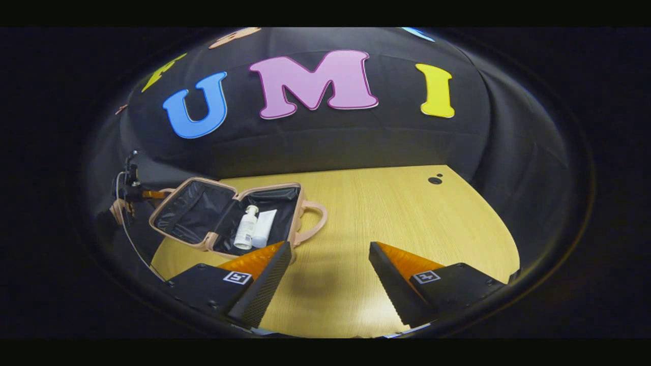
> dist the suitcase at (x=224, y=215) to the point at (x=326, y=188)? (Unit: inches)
About 14.3 inches
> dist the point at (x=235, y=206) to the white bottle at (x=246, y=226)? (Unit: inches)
About 4.0 inches
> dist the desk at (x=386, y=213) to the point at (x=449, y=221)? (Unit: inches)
About 8.2 inches
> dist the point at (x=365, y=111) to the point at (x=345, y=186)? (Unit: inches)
About 11.8 inches
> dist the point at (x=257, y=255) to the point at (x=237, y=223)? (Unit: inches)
About 15.8 inches
